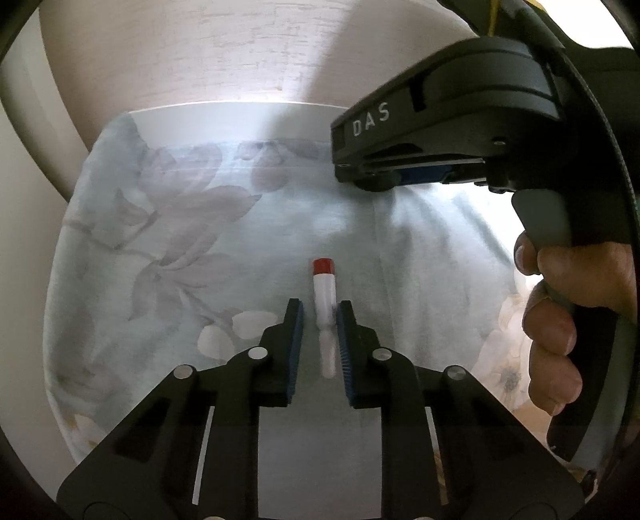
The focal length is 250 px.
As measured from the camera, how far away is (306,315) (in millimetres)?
131

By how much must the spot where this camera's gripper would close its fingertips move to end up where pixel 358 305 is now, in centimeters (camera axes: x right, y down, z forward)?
(2.4, -0.9, 1.0)

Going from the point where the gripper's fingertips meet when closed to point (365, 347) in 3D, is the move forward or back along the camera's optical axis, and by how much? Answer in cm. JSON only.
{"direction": "back", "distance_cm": 4.2}

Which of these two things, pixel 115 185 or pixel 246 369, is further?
pixel 115 185

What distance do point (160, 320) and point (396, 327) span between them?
137 mm

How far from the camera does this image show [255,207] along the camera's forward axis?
15.6 centimetres

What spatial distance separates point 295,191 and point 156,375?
147 millimetres

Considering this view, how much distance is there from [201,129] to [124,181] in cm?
7.7

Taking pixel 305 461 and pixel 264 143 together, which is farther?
pixel 264 143

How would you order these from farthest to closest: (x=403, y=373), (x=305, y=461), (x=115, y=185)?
(x=115, y=185), (x=305, y=461), (x=403, y=373)

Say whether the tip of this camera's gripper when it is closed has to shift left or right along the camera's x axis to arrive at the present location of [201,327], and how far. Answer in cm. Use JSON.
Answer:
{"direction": "left", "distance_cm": 6.3}

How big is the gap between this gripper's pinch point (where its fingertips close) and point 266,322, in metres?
0.028

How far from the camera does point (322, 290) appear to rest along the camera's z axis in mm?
130

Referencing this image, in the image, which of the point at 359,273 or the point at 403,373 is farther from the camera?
the point at 359,273

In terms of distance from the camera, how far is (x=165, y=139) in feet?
0.530

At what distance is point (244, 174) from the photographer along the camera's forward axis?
16.5cm

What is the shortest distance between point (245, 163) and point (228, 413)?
16.5cm

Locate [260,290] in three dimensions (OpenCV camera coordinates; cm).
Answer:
(-3.2, 1.6, 13.4)

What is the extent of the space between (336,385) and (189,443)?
85mm

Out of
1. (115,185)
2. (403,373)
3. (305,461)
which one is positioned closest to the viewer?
(403,373)

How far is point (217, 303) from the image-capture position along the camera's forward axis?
0.126 meters

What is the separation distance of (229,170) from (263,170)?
1.01 inches

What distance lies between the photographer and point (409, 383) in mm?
65

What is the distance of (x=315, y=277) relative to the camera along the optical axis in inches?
5.25

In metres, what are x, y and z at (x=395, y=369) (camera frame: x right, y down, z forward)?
(0.025, 0.035, 0.072)

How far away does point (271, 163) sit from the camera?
17.3cm

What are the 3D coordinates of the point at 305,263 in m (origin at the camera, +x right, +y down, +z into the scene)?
(-0.008, 0.001, 0.146)
